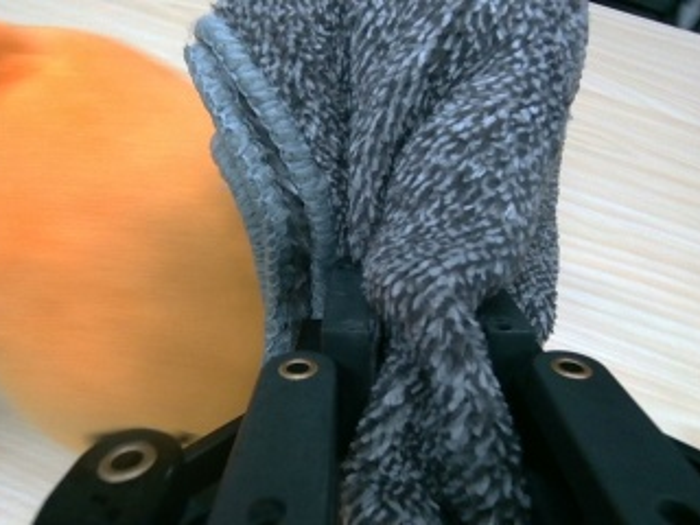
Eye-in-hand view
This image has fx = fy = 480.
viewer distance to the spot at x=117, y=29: 31.4 cm
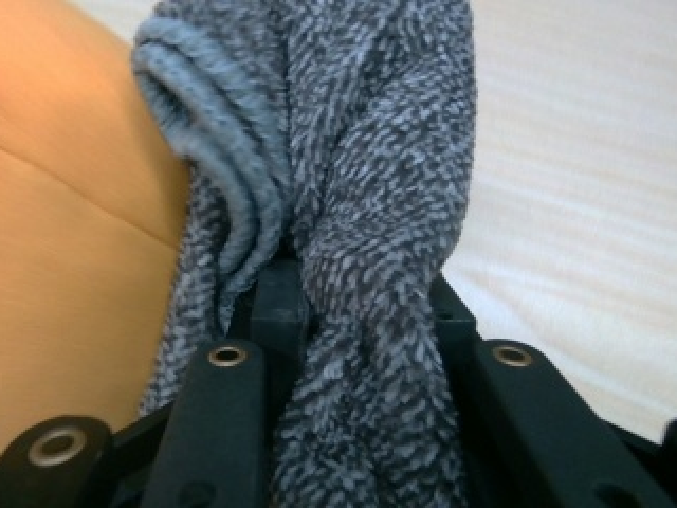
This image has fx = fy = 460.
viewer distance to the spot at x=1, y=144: 10.5 cm
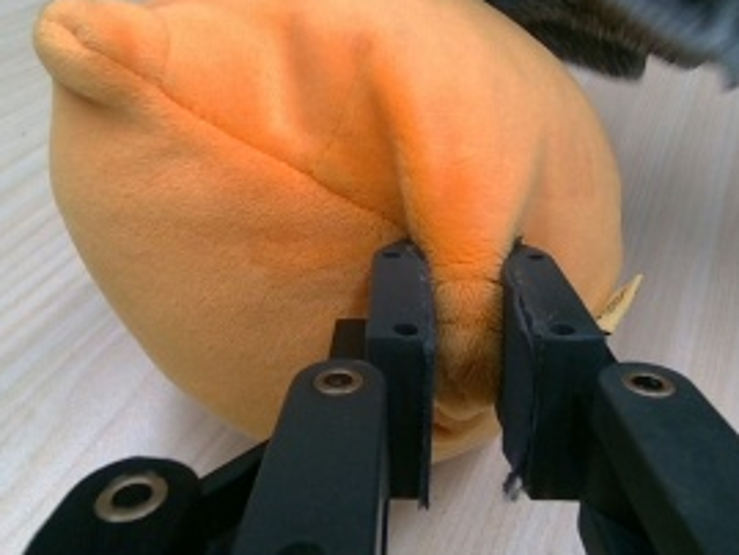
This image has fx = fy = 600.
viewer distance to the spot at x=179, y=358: 11.5 cm
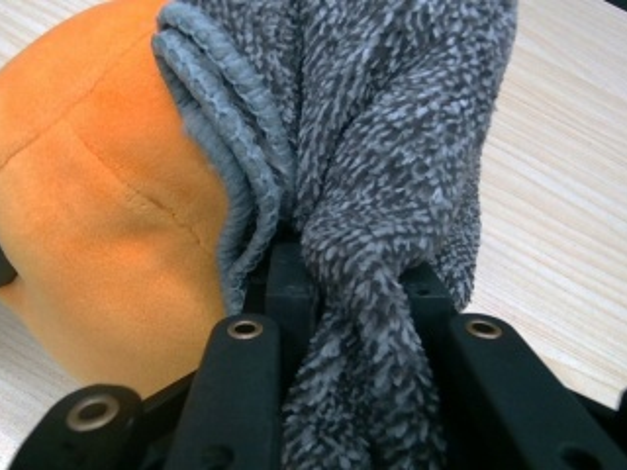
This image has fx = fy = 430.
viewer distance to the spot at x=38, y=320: 9.6 cm
